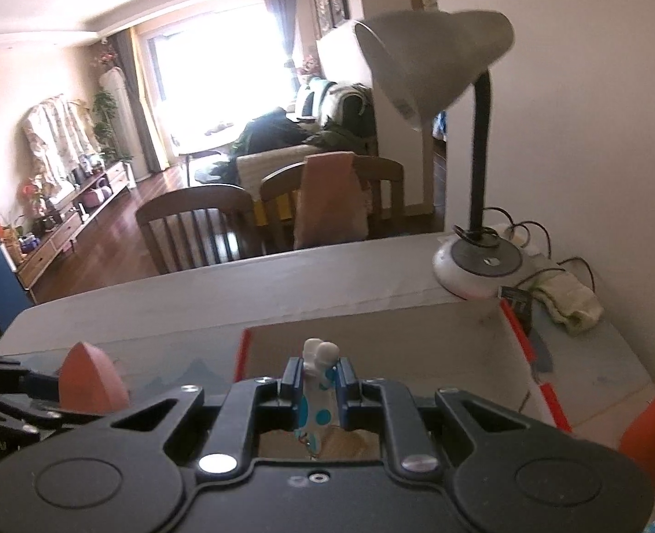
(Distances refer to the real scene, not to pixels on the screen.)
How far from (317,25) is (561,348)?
3.86 m

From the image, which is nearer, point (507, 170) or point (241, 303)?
point (241, 303)

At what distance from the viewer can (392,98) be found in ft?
1.22

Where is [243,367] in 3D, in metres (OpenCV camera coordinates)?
(-0.077, 0.093, 0.300)

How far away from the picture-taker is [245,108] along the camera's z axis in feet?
13.57

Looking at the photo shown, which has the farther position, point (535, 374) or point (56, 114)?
point (56, 114)

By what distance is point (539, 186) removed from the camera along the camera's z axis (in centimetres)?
59.4

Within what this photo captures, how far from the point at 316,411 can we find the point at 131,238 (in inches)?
127.20

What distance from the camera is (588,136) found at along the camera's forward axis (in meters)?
0.42

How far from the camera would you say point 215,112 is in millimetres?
4094

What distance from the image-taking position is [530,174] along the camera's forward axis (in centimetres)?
61.9

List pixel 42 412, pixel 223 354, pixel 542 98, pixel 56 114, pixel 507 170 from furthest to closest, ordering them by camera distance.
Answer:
1. pixel 56 114
2. pixel 507 170
3. pixel 542 98
4. pixel 223 354
5. pixel 42 412

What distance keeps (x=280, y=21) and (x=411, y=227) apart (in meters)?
3.32

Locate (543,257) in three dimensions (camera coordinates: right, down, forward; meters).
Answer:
(0.380, -0.021, 0.519)

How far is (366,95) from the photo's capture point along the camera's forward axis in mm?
1821

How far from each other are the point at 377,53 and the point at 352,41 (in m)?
2.00

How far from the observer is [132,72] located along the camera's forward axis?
3437mm

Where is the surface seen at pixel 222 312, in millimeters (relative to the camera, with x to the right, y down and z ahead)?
(-166, 72, 521)

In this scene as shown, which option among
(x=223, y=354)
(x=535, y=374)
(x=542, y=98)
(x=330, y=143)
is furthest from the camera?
(x=330, y=143)

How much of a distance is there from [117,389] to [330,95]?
86.48 inches

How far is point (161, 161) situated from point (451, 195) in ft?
14.36

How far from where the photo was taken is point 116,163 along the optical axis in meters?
3.55

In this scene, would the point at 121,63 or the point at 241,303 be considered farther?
the point at 121,63
